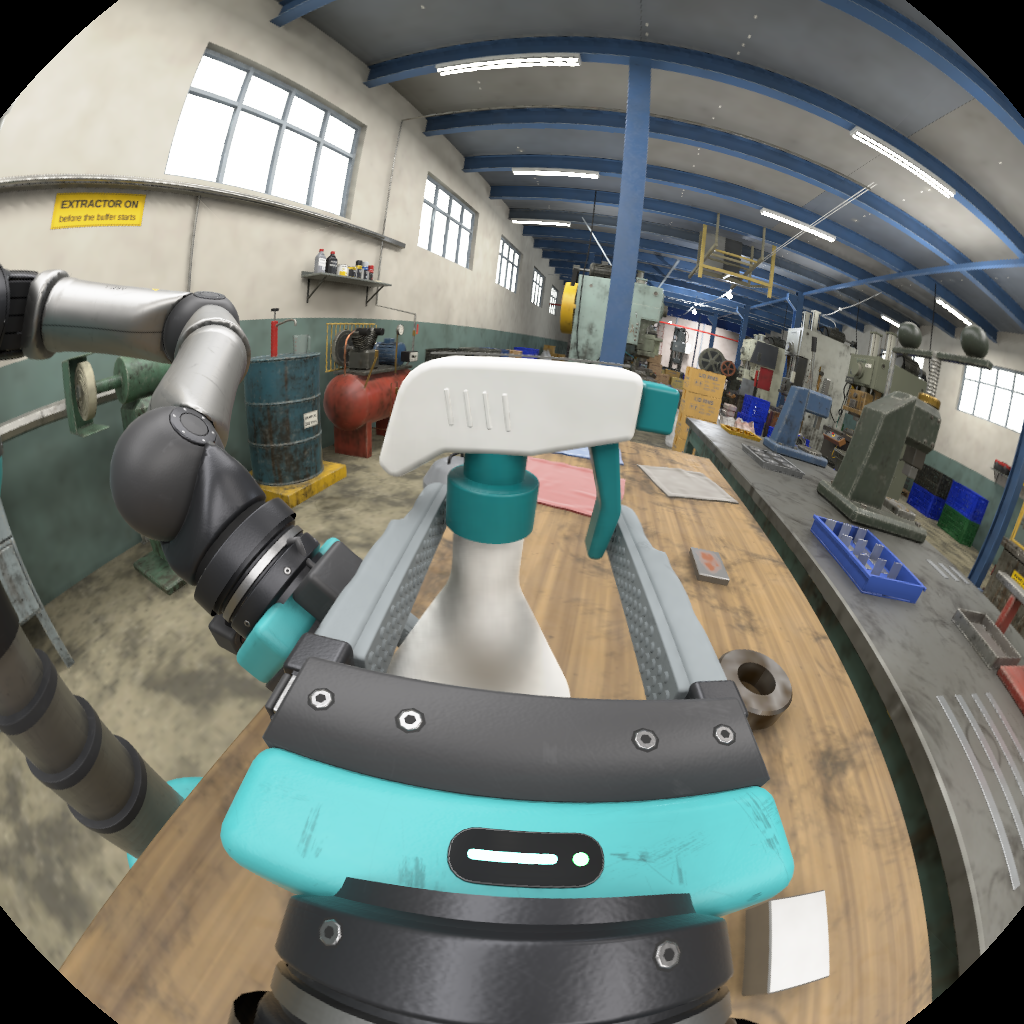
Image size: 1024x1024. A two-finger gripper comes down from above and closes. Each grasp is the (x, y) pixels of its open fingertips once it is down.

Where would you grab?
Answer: [[683, 563], [729, 572]]

